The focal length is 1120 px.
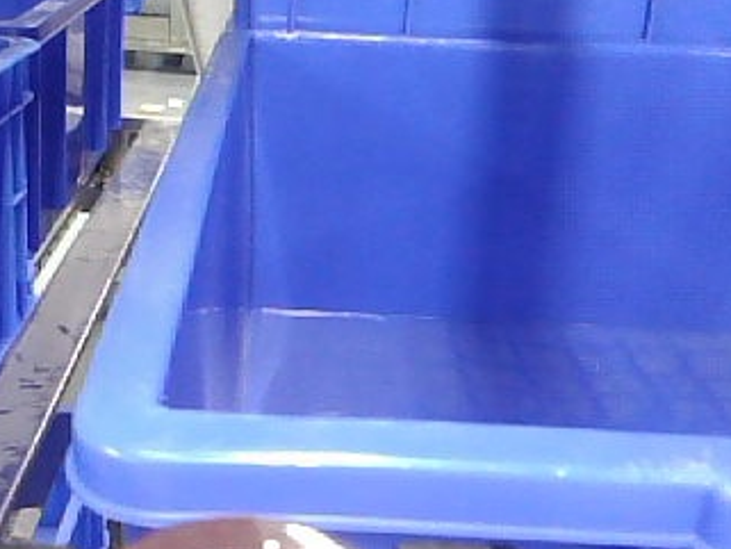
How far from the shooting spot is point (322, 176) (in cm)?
63.3

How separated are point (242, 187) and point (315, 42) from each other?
9.5 centimetres

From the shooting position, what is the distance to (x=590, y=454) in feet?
0.683

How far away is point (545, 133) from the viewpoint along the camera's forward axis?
0.632 m

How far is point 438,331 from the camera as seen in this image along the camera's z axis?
2.140 ft

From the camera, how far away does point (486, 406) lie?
577 millimetres

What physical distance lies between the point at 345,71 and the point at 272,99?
0.137 feet

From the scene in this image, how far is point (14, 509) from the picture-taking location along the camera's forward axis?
0.431 meters

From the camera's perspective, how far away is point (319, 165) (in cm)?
63.1

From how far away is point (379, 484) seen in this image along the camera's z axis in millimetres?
199

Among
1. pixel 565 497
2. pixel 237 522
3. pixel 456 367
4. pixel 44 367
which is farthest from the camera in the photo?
pixel 456 367

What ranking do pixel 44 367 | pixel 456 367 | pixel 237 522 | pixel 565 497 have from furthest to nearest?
pixel 456 367
pixel 44 367
pixel 565 497
pixel 237 522

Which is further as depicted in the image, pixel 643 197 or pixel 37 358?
pixel 643 197

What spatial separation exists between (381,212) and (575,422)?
6.31 inches

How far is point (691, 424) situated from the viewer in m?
0.576

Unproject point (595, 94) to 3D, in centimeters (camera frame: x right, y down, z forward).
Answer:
(12.1, -9.5, 62.6)

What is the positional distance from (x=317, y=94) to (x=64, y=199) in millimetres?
268

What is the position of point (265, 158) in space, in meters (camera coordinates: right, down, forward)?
(-0.055, -0.065, 0.626)

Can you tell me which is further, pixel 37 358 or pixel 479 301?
pixel 479 301

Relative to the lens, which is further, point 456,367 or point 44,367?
point 456,367

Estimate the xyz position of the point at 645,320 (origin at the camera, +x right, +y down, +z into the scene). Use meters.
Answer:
(0.158, 0.027, 0.670)

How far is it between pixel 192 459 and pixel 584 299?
0.494 m

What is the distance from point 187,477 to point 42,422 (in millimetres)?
310
